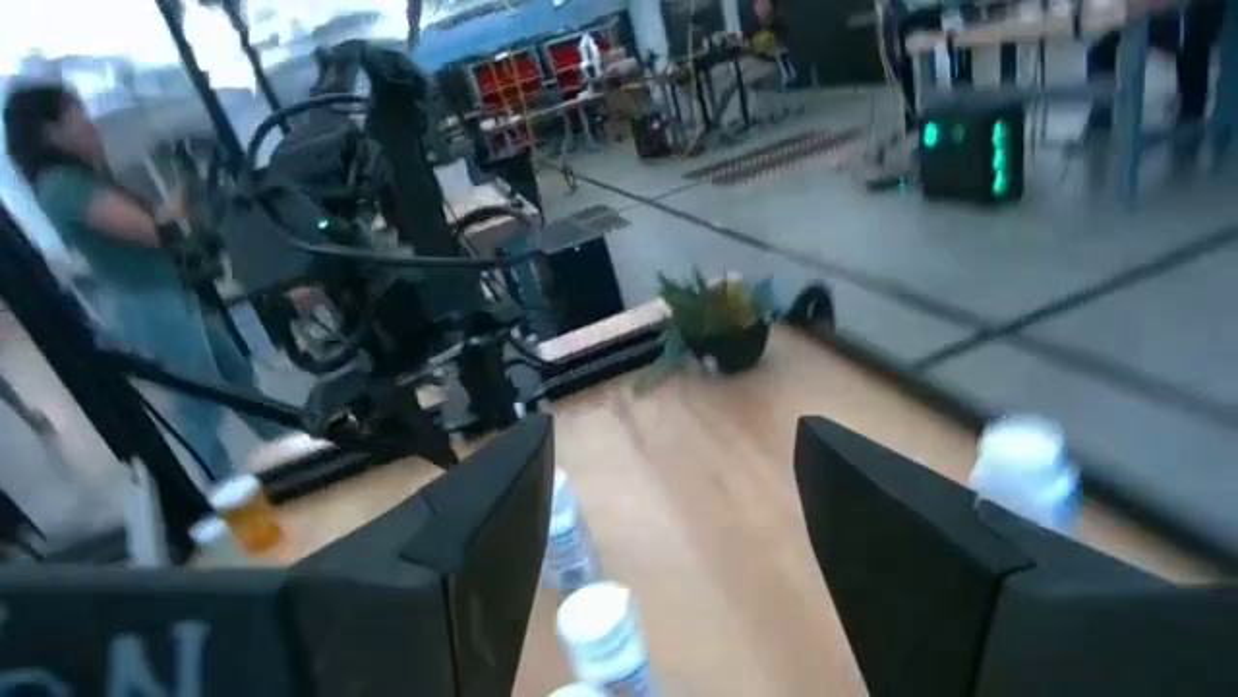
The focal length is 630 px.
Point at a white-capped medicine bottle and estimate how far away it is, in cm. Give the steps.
Location: (594, 622)
Opposite edges: (567, 653), (640, 635)
Apparent size = √((640 - 567)² + (653 - 635)²) = 75 px
Real size ≈ 4.1 cm
Depth = focal length × real size / apparent size = 630 × 4.1 / 75 = 34.4 cm
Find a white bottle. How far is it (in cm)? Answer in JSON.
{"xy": [1026, 475], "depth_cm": 35.4}
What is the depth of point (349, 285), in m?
0.443
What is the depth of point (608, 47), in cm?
493.5
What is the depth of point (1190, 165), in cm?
335.9
